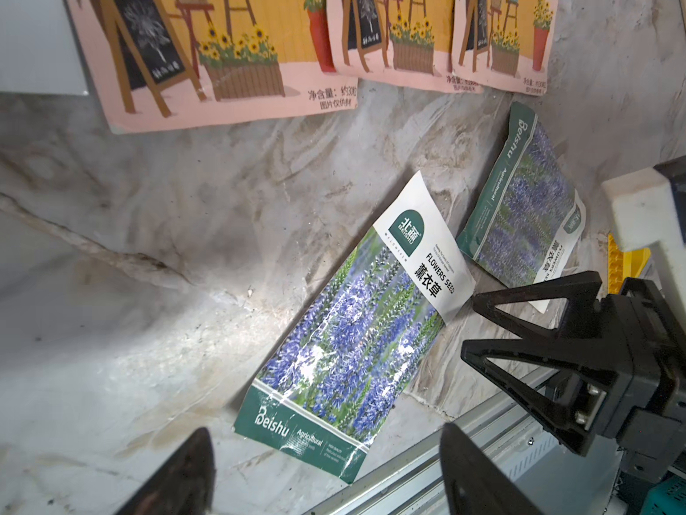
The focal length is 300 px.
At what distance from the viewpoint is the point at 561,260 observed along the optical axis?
1.050 ft

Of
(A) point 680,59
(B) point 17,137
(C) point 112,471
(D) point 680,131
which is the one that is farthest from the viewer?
(D) point 680,131

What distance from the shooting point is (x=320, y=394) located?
0.183 meters

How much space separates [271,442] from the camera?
0.169 meters

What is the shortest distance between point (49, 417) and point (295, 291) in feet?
0.371

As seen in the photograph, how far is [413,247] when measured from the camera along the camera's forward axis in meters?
0.203

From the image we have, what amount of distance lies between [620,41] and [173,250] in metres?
0.413

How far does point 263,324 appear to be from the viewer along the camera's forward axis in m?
0.156

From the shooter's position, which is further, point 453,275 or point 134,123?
point 453,275

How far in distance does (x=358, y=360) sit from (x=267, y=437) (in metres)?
0.070

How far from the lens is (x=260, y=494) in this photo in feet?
0.572

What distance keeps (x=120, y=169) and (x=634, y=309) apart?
0.285m

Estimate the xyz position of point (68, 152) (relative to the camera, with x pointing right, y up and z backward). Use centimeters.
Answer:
(-9.8, 3.5, -10.3)

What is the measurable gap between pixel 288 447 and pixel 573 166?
1.116ft

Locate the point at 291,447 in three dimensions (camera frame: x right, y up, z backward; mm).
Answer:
(-32, -109, -178)

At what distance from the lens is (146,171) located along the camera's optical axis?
0.117 meters

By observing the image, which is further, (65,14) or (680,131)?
(680,131)

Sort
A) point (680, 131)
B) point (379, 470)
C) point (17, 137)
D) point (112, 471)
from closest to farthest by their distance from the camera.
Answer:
point (17, 137) → point (112, 471) → point (379, 470) → point (680, 131)

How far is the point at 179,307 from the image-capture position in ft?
0.433

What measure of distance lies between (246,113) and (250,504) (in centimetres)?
20.1

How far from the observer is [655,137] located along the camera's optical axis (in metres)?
0.390

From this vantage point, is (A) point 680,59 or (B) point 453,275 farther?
(A) point 680,59

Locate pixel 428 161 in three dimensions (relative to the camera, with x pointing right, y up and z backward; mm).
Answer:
(54, 57, -198)
